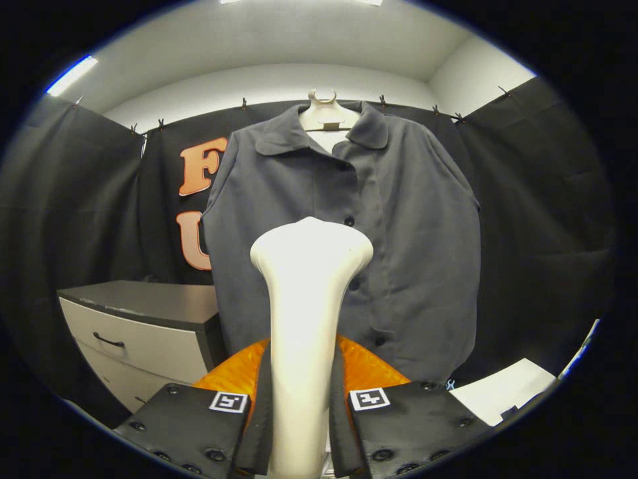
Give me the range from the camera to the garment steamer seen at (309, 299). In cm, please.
12.2 centimetres
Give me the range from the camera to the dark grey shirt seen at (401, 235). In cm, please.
30.9 centimetres
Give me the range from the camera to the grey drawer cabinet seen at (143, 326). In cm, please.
25.6 centimetres
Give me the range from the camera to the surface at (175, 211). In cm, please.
91.3 centimetres
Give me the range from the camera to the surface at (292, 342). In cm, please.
10.6 centimetres
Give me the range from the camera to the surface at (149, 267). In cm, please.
90.0 centimetres
